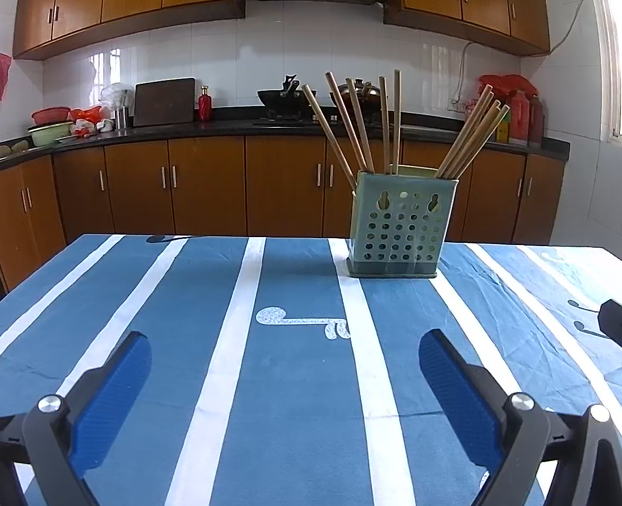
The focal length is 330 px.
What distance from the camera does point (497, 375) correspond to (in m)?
0.268

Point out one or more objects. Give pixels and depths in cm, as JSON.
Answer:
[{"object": "worktop", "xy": [287, 428], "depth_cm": 22.0}]

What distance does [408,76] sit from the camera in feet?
6.098

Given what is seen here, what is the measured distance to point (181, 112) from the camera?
5.904 feet

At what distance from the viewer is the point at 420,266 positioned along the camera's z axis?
445 millimetres

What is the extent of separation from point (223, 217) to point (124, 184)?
0.572m

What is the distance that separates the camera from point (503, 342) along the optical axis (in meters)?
0.314

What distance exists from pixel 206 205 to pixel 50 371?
141.0cm

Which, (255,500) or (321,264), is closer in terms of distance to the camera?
(255,500)

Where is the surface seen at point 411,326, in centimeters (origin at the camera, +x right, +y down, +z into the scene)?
(11.3, 8.2, 34.6)

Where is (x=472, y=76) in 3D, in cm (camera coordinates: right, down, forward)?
(117.0, -123.2, 185.7)

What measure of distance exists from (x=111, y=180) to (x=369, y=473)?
1.762m

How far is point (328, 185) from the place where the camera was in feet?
5.125

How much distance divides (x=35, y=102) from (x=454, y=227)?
3.047m

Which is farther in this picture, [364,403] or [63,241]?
[63,241]

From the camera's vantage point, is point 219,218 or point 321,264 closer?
point 321,264

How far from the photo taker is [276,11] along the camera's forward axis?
1.647m

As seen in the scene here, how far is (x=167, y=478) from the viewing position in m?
0.165
